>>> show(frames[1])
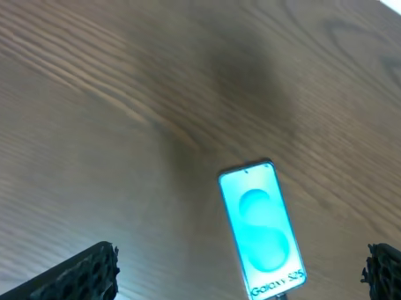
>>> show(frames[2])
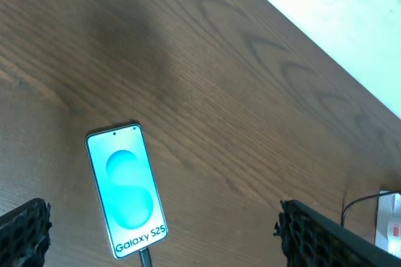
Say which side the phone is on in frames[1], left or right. right
